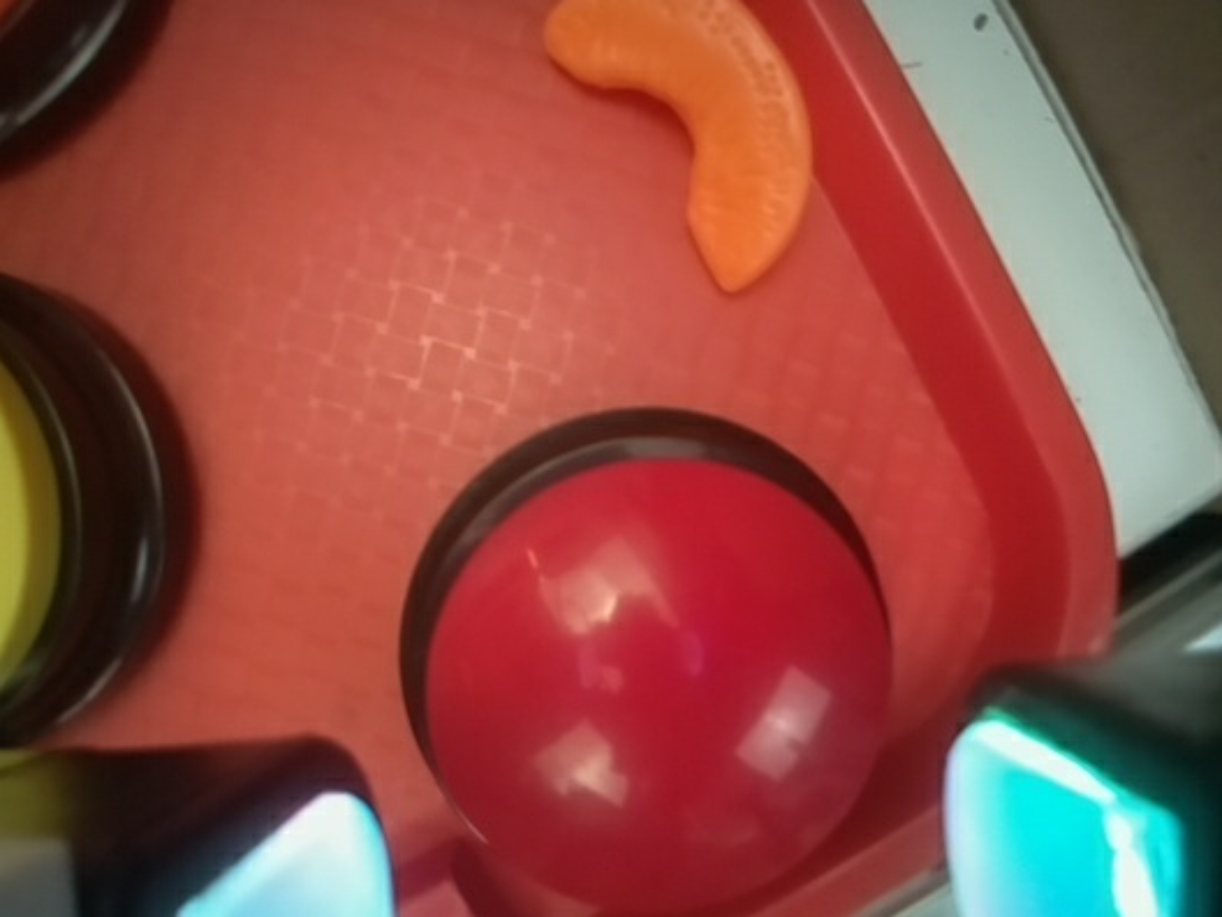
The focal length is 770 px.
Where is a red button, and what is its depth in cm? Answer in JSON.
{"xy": [651, 675], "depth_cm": 10.8}
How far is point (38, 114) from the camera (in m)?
0.125
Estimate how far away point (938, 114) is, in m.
0.160
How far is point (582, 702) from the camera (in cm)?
10.8
